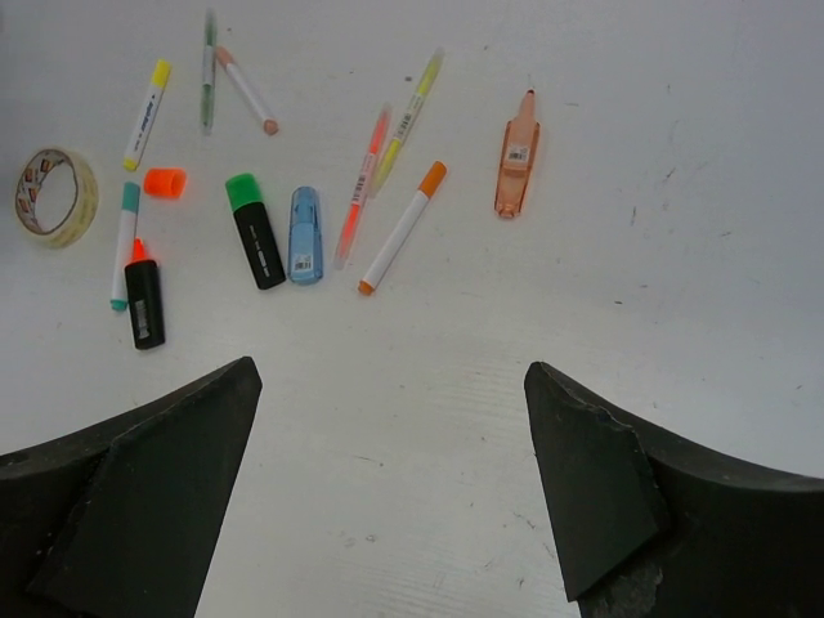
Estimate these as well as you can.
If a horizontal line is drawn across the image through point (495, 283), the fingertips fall below it.
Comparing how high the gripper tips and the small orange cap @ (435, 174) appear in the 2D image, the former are lower.
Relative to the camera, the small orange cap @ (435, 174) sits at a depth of 16 inches.
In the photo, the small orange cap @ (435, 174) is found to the right of the gripper.
